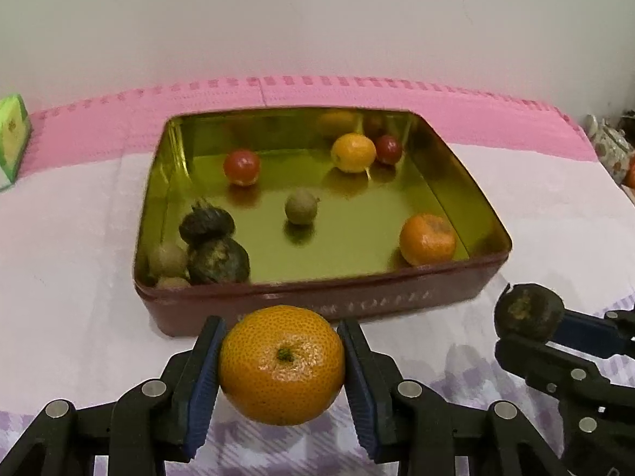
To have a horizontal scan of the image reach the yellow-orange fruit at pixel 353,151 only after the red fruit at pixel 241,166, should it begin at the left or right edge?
left
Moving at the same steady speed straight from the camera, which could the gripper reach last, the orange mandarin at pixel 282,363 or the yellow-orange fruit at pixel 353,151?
the yellow-orange fruit
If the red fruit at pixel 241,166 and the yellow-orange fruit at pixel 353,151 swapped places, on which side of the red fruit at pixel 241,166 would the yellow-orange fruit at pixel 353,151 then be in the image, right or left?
left
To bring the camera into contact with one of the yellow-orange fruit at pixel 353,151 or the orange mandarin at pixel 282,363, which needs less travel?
the orange mandarin
